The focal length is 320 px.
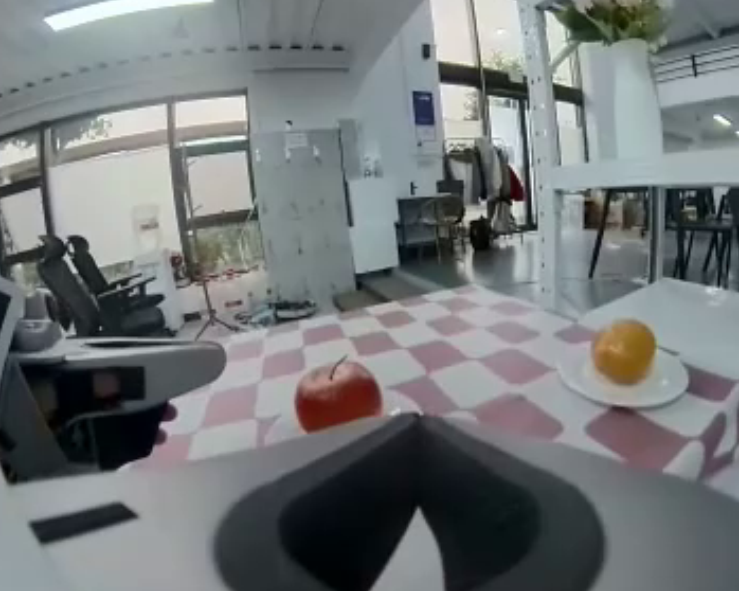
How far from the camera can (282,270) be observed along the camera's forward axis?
129.84 inches

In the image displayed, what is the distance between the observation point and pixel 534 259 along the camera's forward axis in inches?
121.11

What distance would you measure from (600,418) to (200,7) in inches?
137.93

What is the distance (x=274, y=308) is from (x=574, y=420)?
121.35 inches

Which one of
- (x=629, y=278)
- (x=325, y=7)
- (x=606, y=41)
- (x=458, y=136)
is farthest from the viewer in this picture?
(x=458, y=136)

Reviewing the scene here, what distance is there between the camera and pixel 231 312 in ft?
10.58

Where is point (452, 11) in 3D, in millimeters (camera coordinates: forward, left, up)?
(3576, -1067, 4180)

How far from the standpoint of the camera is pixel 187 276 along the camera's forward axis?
3519mm

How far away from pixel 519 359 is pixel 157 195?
4.00 m

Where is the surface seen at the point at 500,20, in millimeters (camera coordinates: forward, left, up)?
(3815, -1977, 4471)

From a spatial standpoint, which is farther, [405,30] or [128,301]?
[405,30]

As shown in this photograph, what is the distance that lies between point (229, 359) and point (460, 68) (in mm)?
4939

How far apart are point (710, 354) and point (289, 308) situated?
3.14m

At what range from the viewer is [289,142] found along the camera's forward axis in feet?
9.86

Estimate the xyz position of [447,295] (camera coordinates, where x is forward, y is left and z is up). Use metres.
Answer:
(0.715, -0.177, -0.002)

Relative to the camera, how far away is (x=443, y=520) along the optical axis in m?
0.09

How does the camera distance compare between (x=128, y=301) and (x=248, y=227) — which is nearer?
(x=128, y=301)

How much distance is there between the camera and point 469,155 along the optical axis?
12.624 ft

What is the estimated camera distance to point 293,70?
10.246 ft

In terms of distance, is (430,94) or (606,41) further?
(430,94)

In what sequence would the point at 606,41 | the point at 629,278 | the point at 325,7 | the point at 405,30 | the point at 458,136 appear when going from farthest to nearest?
the point at 458,136
the point at 405,30
the point at 325,7
the point at 629,278
the point at 606,41

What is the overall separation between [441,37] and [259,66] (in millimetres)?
2589

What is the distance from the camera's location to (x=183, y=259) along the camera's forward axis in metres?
3.47
